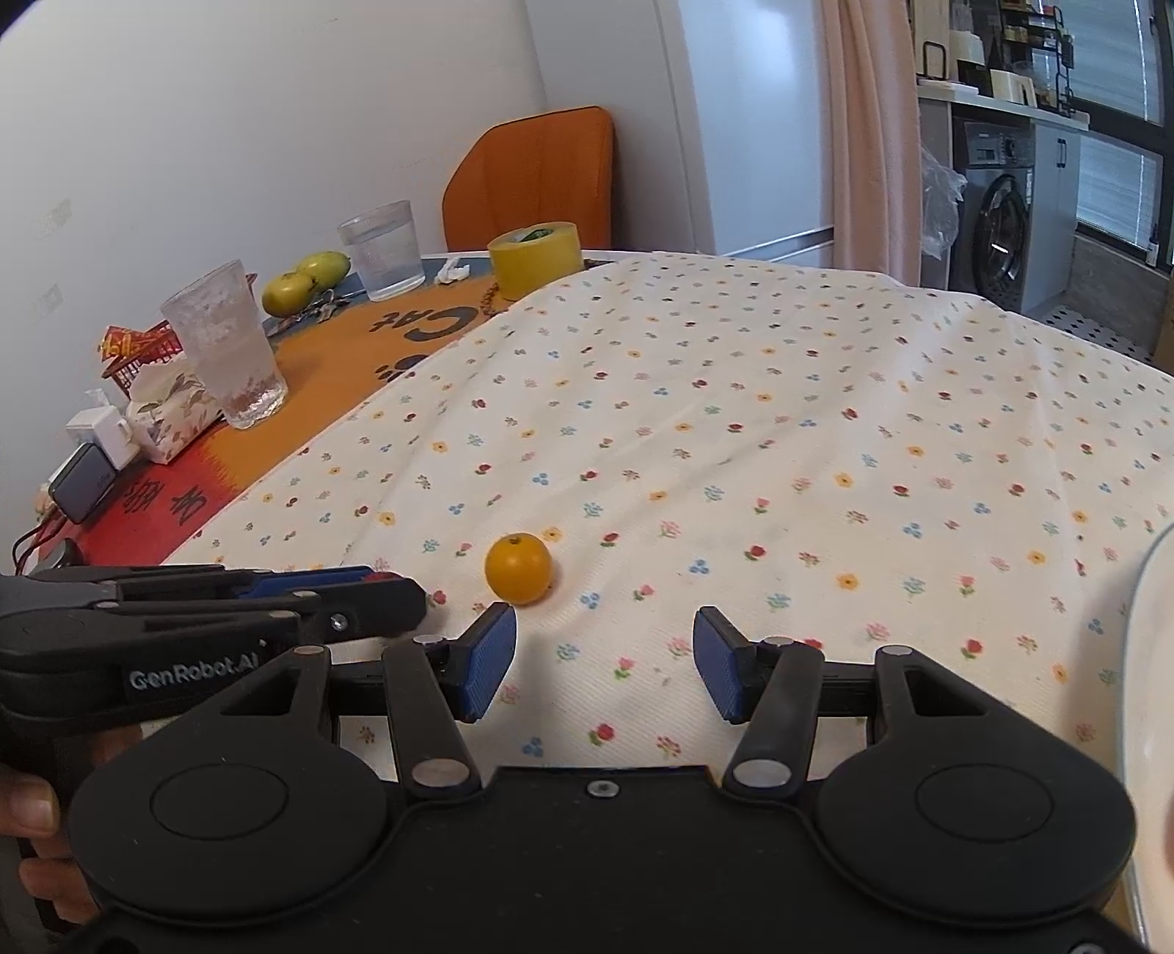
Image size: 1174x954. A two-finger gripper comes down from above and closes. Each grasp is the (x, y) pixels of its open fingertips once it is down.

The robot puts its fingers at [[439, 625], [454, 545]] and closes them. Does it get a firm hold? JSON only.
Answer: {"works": false, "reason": "misses"}

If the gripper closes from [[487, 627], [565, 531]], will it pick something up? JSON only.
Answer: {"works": true}

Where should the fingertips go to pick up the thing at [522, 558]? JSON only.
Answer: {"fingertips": [[462, 572], [587, 569]]}

